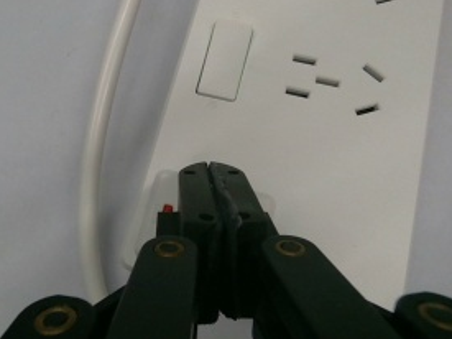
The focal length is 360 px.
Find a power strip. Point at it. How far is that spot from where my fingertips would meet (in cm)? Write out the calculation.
Where the fingertips would meet: pixel (216, 197), depth ≈ 11.2 cm
Power strip: pixel (301, 91), depth ≈ 11.7 cm
Forward = object depth - fingertip depth = 11.7 - 11.2 = 0.5 cm
Right of the fingertips ≈ 2.9 cm
Down from the fingertips ≈ -3.5 cm
Straight-line distance = √(forward² + right² + down²) = √(0.5² + 2.9² + (-3.5)²) = 4.6 cm
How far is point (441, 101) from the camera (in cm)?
13.9
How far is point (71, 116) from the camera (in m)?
0.148
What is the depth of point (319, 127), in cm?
11.4
